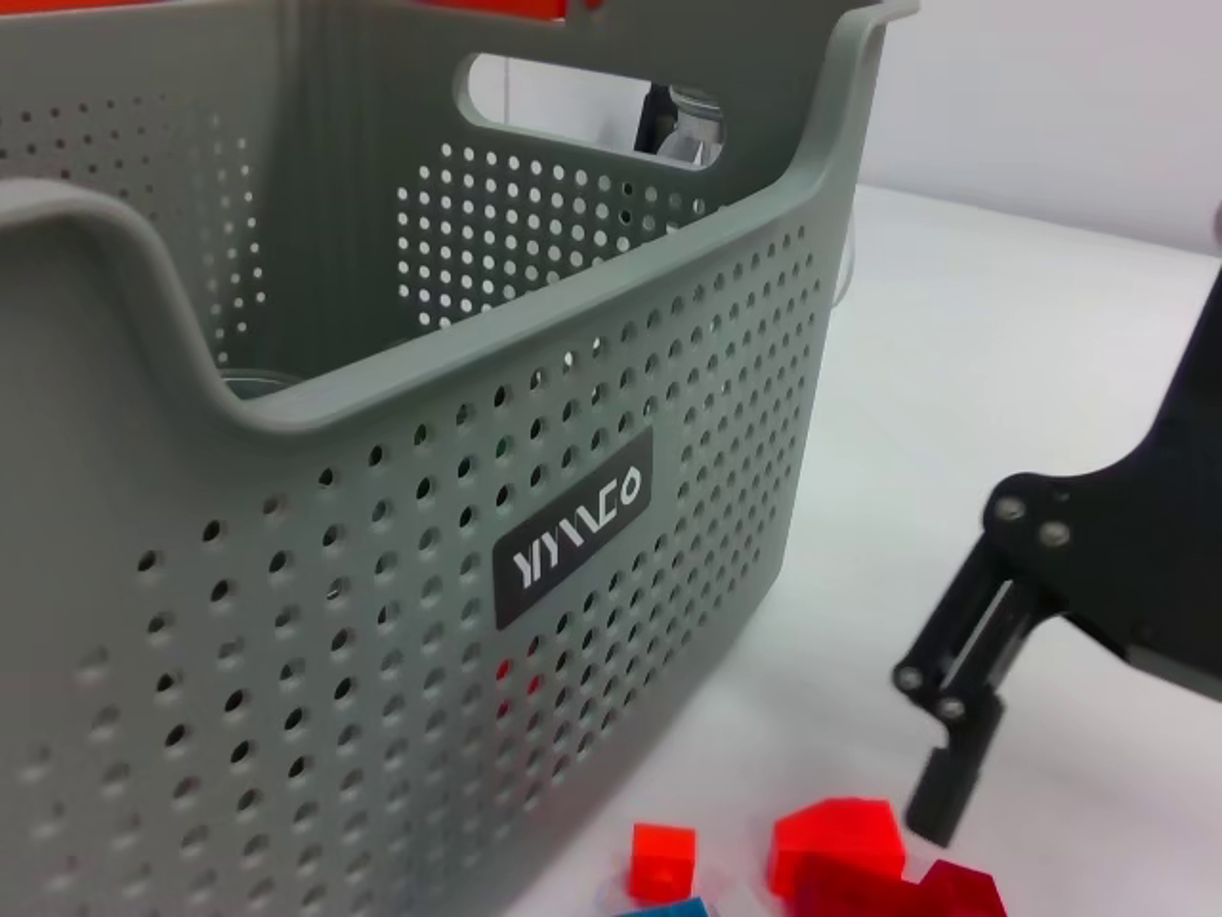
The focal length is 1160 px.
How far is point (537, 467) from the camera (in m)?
0.224
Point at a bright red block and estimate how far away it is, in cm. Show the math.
Pixel: (663, 851)
Opposite edges: (630, 861), (693, 868)
Apparent size = sqrt((693 - 630)^2 + (868 - 861)^2) = 63 px
Real size ≈ 1.5 cm
Depth = focal length * real size / apparent size = 1160 * 1.5 / 63 = 27.6 cm
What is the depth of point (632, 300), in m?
0.231
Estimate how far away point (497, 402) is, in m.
0.207
